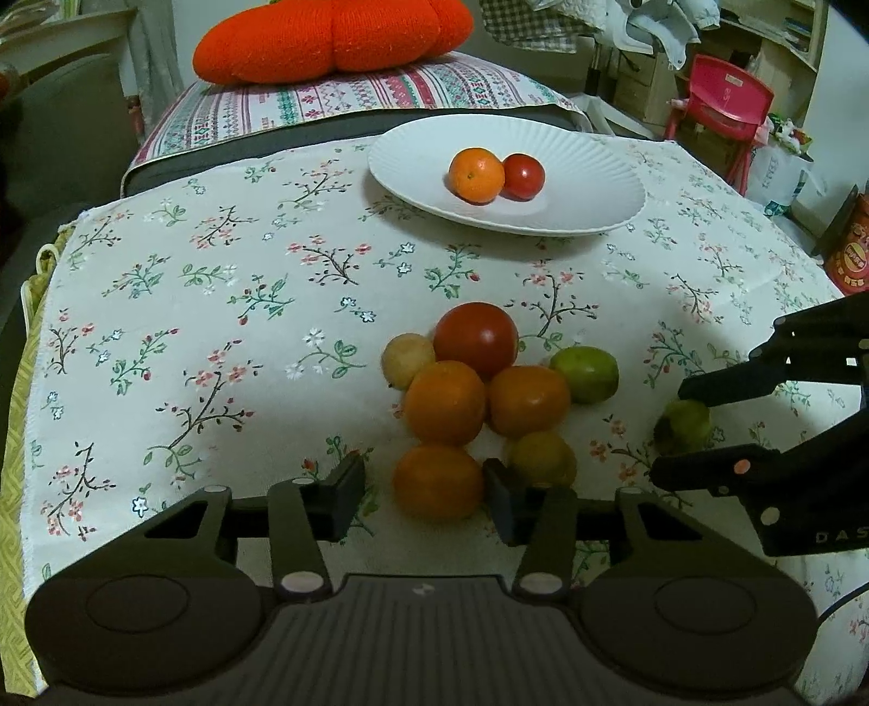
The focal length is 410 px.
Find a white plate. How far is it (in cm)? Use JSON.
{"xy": [412, 162], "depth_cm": 28.9}
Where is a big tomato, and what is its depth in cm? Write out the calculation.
Pixel: (475, 339)
Edge pixels: (439, 320), (516, 355)
Apparent size = √((516 − 439)² + (355 − 320)²) = 85 px
Real size ≈ 3.8 cm
Distance from the camera = focal length × real size / apparent size = 410 × 3.8 / 85 = 18.3 cm
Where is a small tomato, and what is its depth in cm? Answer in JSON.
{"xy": [524, 175], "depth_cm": 27.5}
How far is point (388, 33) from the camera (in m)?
0.309
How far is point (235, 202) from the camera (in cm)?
29.1
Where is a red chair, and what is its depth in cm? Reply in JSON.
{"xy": [722, 109], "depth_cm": 80.0}
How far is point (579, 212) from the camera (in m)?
0.267
